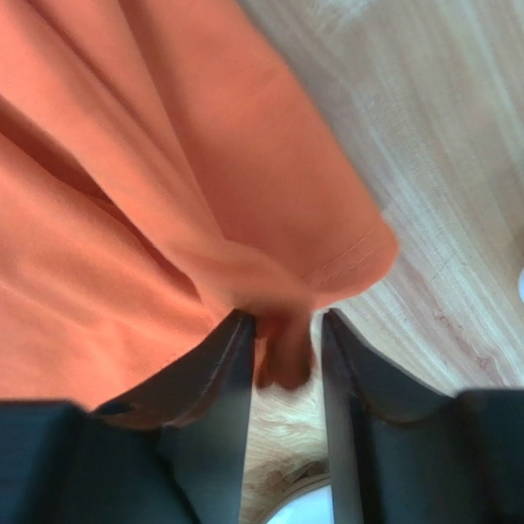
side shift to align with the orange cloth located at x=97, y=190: left by 5.9 centimeters
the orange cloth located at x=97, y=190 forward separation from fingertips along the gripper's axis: 2.8 centimeters
